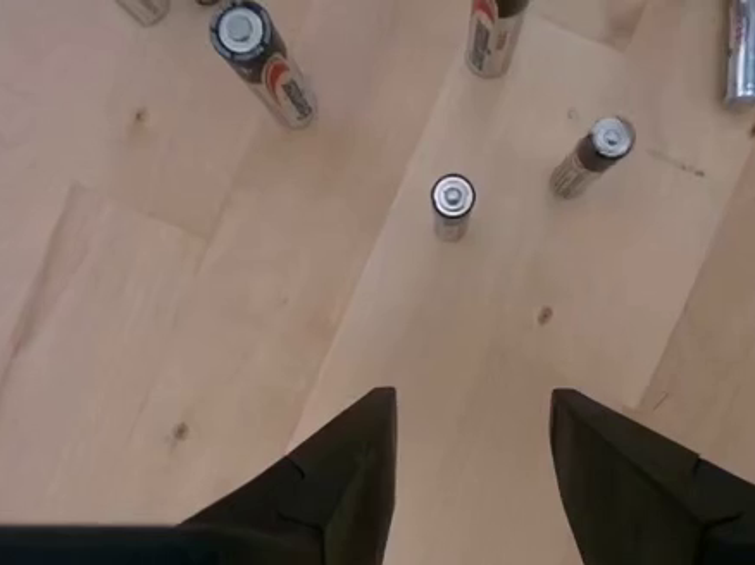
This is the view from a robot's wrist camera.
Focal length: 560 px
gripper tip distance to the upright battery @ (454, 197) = 5 cm
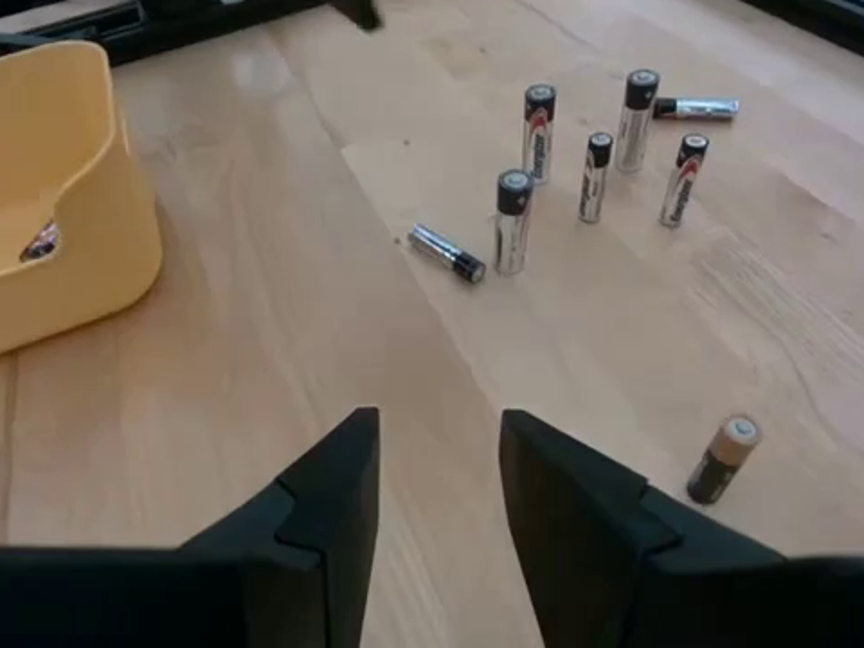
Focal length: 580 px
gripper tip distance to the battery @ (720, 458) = 11 cm
